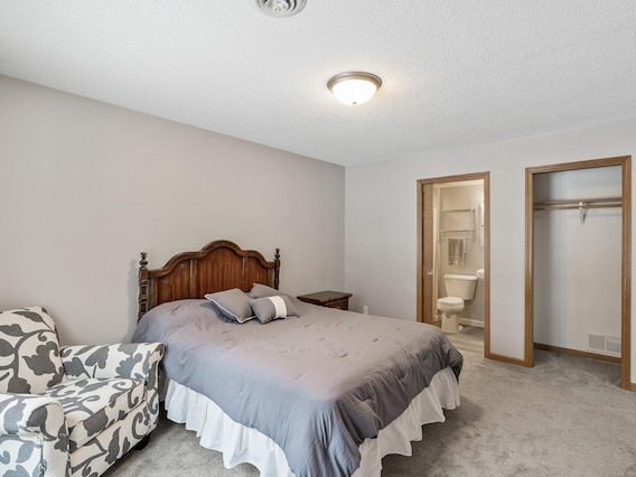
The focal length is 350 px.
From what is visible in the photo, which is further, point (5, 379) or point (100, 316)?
point (100, 316)

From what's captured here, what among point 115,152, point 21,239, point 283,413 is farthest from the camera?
point 115,152

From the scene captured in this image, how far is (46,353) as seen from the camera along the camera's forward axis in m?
2.28

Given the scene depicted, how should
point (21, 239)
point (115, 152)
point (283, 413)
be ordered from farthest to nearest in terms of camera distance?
1. point (115, 152)
2. point (21, 239)
3. point (283, 413)

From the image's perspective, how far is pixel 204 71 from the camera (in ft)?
7.43

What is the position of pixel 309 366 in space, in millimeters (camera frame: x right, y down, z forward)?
(-48, 738, 2009)

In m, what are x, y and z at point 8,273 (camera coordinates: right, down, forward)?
(-2.11, 0.24, 2.41)

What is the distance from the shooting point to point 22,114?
8.11ft

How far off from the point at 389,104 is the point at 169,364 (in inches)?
103

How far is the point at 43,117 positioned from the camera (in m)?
2.56

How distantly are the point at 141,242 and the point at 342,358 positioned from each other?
6.72ft

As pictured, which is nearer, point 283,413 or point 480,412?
point 283,413

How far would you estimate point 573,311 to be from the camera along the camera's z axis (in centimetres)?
417

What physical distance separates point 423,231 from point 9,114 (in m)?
4.16

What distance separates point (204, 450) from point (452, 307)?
12.5ft

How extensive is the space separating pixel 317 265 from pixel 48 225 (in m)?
3.01

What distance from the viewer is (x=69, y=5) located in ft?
5.38

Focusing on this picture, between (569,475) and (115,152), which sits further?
(115,152)

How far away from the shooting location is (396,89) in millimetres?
2518

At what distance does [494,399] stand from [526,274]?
1407 millimetres

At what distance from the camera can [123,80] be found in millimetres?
2422

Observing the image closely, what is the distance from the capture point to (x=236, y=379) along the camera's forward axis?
2.05 metres

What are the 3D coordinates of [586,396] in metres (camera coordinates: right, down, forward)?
(2.36, 1.39, 3.04)
